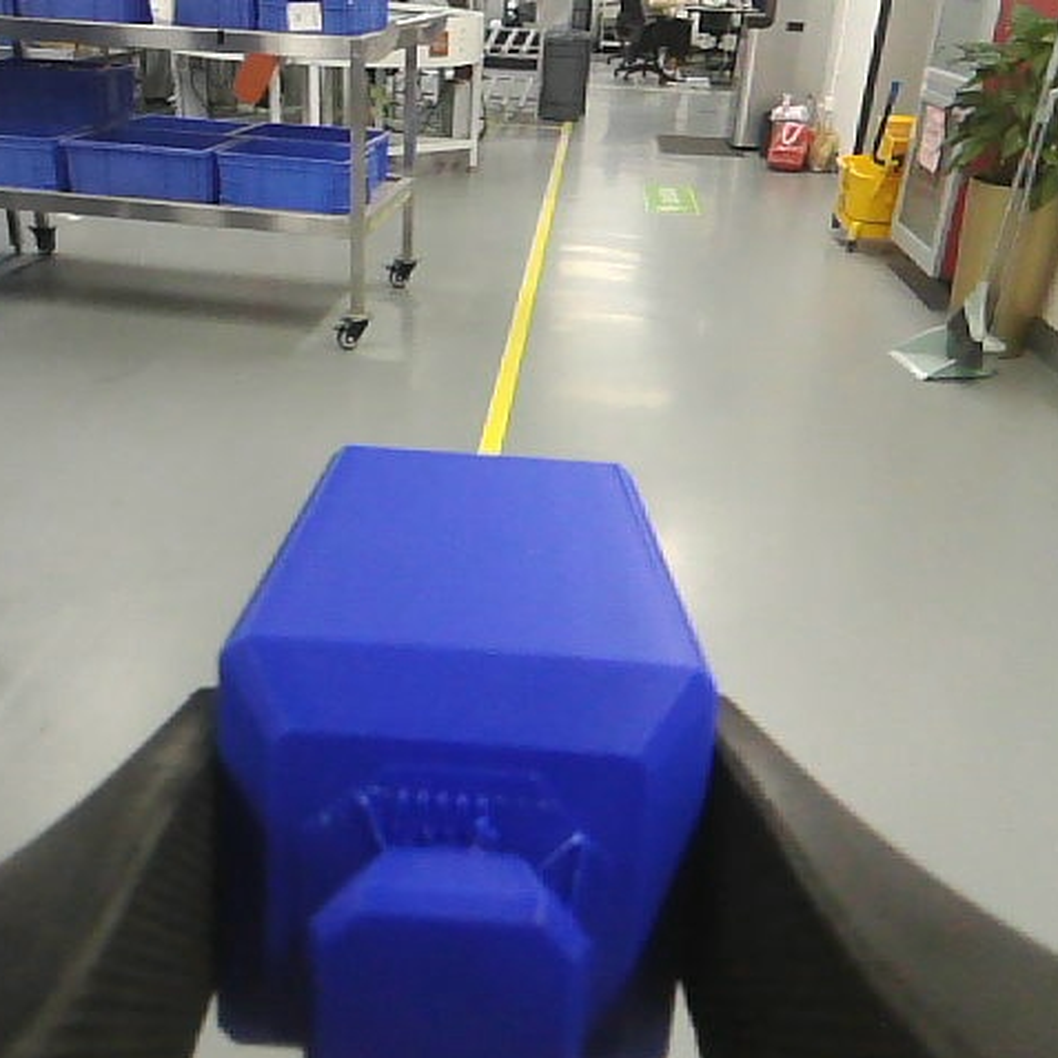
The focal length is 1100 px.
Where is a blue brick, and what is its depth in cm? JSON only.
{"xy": [462, 602], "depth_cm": 11.1}
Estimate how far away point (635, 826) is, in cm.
9.3
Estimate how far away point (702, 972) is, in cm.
10.2
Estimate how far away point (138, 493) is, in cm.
240.4
